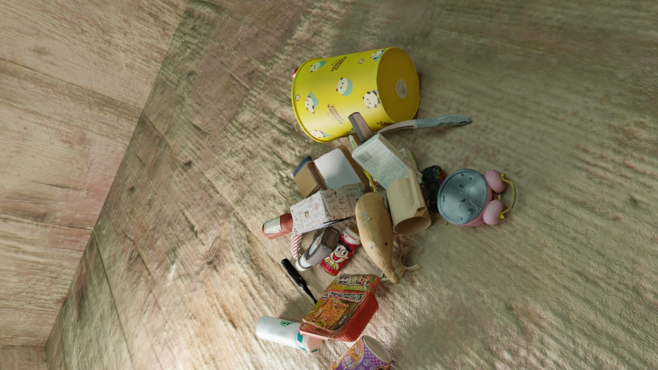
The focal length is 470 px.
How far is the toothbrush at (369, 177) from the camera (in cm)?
116.7
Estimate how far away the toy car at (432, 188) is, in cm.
105.1
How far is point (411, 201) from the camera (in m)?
1.008
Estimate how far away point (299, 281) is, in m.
1.303
